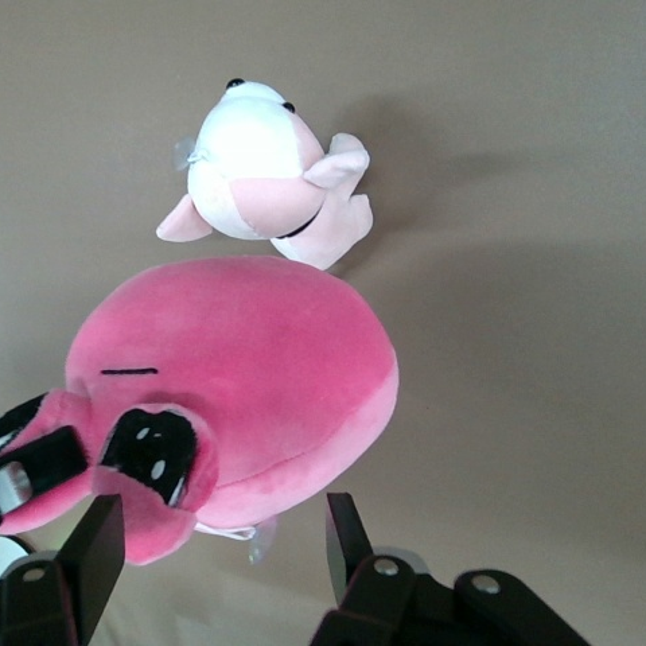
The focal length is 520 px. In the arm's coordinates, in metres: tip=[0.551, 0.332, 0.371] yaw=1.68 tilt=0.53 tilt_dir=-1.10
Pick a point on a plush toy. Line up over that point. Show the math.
Plush toy: pixel (264, 182)
Spot straight below the gripper: (294, 438)
Offset right in the image ≈ -0.094 m
Offset up in the image ≈ 0.095 m
Image right, in the arm's axes = (cos(yaw), sin(yaw)) = (cos(1.68), sin(1.68)) = (-0.109, 0.994)
Image up, in the arm's axes = (-sin(yaw), cos(yaw)) = (-0.994, -0.109)
Move = offset right × image right + offset up × image up = -0.094 × (-0.109, 0.994) + 0.095 × (-0.994, -0.109) = (-0.084, -0.104) m
Goal = tip + move = (0.551, 0.332) + (-0.084, -0.104) = (0.467, 0.228) m
Distance to move = √((-0.084)² + (-0.104)²) = 0.134 m
Lined up before the move (within 0.02 m)? 0.134 ≥ 0.02, so no
